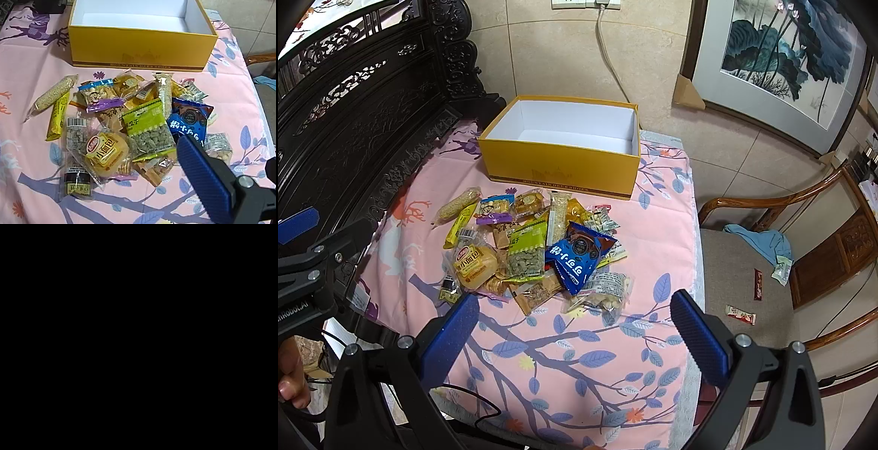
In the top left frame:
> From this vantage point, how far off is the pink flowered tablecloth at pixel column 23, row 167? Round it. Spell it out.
Thirty-five centimetres.
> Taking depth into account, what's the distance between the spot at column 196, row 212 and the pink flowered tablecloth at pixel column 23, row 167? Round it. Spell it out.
Thirty-two centimetres.
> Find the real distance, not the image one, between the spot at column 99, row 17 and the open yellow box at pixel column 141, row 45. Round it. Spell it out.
Twenty-four centimetres.
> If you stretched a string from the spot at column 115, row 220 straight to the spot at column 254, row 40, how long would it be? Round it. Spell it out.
Ninety-two centimetres.
